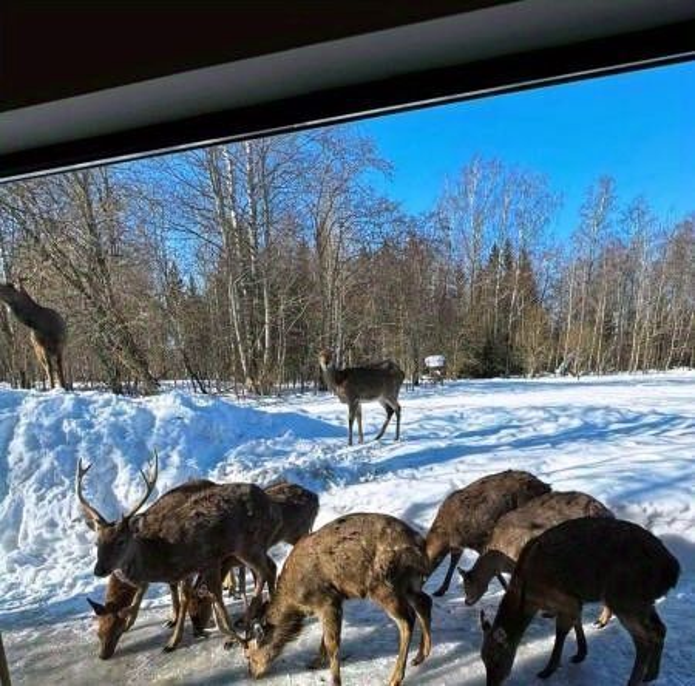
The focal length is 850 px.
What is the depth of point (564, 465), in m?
4.085
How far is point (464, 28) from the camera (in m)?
3.068
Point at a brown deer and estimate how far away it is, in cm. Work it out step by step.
Pixel: (187, 539)
Opposite edges: (98, 541), (272, 538)
Size in the image = √((272 − 98)² + (541 − 538)²) = 174 px
Actual size ≈ 88.0 cm
Depth = focal length × actual size ÷ size in the image = 850 × 88.0 ÷ 174 = 429.9 cm
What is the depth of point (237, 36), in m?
3.179
